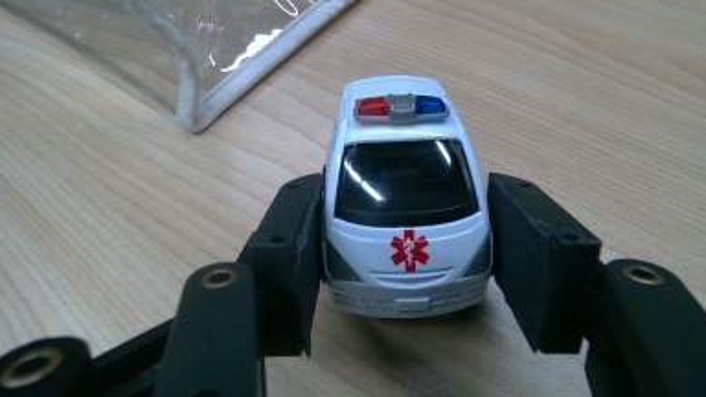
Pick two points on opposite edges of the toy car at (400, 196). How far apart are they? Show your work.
True size ≈ 3.4 cm
Opposite edges: (324, 196), (482, 196)
Apparent size = 482 − 324 = 158 px
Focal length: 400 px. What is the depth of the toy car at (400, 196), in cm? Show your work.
Depth = focal length × true size / apparent size = 400 × 3.4 / 158 = 8.6 cm
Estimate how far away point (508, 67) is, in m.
0.174
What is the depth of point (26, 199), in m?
0.141
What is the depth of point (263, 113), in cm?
16.3
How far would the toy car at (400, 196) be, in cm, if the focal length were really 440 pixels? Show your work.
Depth = focal length × true size / apparent size = 440 × 3.4 / 158 = 9.5 cm
